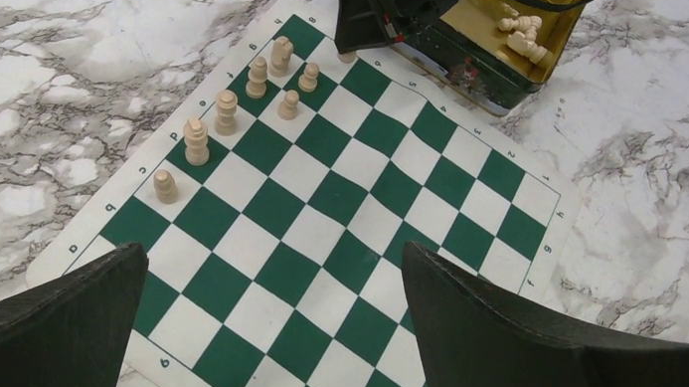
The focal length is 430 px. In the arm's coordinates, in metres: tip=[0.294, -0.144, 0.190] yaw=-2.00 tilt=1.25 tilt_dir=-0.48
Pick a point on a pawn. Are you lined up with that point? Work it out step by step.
Pawn: pixel (164, 182)
Going straight down, the gripper lands at: (242, 311)
Offset right in the image: about -0.059 m
Offset up in the image: about 0.080 m
Image right, in the arm's axes = (cos(yaw), sin(yaw)) = (cos(-2.00), sin(-2.00)) = (-0.416, -0.909)
Image up, in the arm's axes = (-sin(yaw), cos(yaw)) = (0.909, -0.416)
Move = offset right * image right + offset up * image up = -0.059 * (-0.416, -0.909) + 0.080 * (0.909, -0.416) = (0.097, 0.020) m
Target = tip + move = (0.294, -0.144) + (0.097, 0.020) = (0.391, -0.124) m
Distance to move = sqrt(0.097^2 + 0.020^2) = 0.099 m
Lined up (within 0.02 m)? 0.099 >= 0.02, so no
